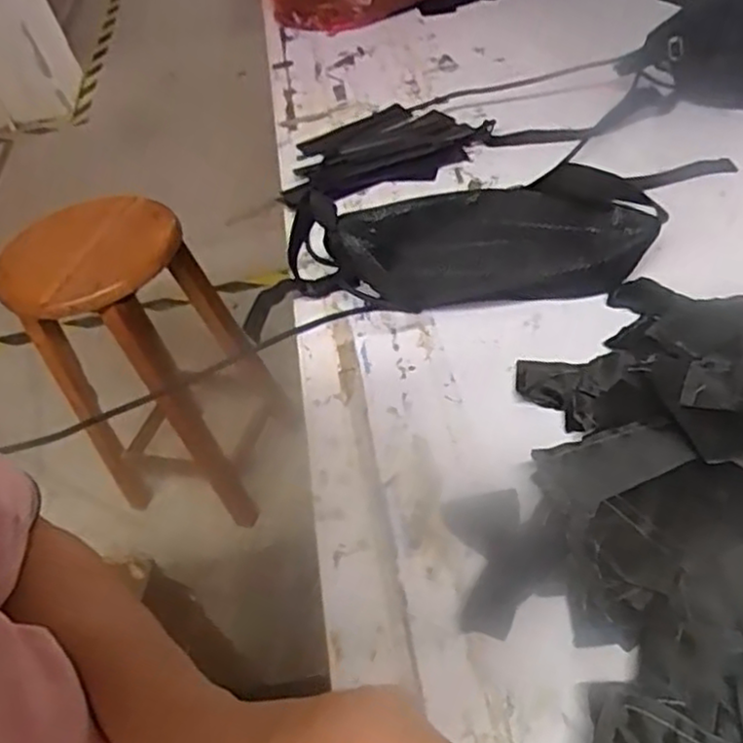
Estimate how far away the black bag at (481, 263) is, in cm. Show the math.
Endpoints: (287, 263), (664, 215)
Actual span ≈ 33.4 cm
Span in the image = √((664 - 287)² + (263 - 215)²) = 380 px
Focal length ≈ 690 px
Distance from the camera = focal length · actual span / span in the image = 690 · 33.4 / 380 = 60.6 cm
